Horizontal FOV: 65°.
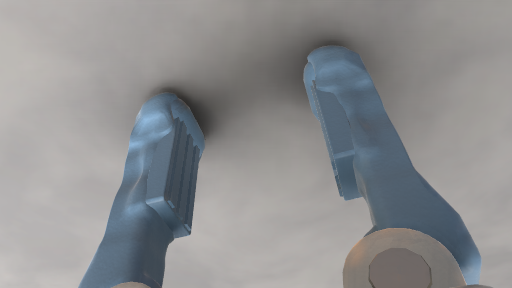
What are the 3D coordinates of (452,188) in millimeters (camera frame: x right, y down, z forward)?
(77, 17, 158)

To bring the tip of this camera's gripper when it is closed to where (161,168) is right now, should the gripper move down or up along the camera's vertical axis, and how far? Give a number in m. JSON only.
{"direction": "down", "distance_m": 0.018}

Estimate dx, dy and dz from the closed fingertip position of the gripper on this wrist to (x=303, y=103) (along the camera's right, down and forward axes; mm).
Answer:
(17, 0, 5)

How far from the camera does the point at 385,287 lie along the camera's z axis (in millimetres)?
62

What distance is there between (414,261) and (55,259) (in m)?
0.167

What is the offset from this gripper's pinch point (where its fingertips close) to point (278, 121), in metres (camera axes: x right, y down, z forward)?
(0.009, 0.005, 0.009)

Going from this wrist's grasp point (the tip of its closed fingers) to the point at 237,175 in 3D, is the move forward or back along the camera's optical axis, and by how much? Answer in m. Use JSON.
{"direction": "forward", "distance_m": 0.026}

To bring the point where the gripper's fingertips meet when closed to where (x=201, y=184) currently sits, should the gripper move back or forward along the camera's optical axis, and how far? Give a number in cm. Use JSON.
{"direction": "forward", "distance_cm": 2.8}

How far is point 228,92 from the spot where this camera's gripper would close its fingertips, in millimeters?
8

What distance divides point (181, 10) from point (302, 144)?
0.060 meters

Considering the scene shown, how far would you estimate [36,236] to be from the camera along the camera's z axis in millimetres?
168

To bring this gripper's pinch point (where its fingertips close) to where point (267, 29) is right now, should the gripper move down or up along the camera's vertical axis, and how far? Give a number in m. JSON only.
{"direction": "up", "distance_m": 0.019}

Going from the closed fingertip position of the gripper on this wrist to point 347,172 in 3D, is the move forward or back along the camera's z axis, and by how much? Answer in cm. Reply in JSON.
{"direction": "back", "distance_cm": 3.3}

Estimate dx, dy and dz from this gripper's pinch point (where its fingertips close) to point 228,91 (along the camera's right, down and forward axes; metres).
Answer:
(-0.007, -0.004, 0.000)

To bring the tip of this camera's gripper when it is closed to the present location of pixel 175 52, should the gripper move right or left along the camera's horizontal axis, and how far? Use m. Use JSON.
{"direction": "left", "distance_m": 0.021}

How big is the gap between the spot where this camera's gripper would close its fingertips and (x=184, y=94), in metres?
0.020

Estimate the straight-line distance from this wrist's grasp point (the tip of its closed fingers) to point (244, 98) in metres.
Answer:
0.004

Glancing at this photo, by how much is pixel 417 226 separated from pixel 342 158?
0.86 inches

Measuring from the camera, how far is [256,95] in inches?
4.89

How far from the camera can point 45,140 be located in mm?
133
